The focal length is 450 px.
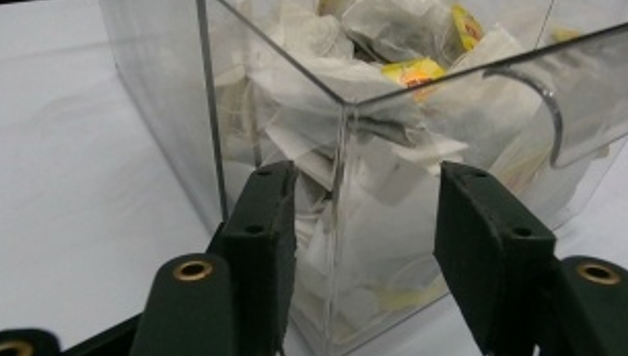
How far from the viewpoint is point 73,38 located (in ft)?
1.090

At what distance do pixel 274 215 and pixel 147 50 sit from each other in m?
0.137

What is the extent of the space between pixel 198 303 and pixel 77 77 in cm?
27.5

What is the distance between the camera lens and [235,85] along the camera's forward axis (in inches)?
4.78

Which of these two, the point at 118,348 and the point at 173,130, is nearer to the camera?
the point at 118,348

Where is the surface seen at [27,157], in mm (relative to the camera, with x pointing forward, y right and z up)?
(226, -143, 10)

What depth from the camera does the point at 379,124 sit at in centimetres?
8.2

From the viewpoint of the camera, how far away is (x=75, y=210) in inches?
7.85

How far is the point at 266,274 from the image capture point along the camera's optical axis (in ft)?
0.244

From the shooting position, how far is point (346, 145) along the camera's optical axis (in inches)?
3.17

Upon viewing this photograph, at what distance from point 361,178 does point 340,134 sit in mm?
11

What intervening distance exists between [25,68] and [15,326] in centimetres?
20.2

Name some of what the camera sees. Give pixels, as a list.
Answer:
- tea bags (402,9)
- box (155,81)

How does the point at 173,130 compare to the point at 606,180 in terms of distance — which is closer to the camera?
the point at 173,130

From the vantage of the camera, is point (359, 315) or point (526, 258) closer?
point (526, 258)

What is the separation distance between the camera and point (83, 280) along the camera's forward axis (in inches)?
6.79

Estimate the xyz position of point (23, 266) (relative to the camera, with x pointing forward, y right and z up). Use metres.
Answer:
(0.177, -0.113, -0.035)

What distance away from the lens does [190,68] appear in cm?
13.5
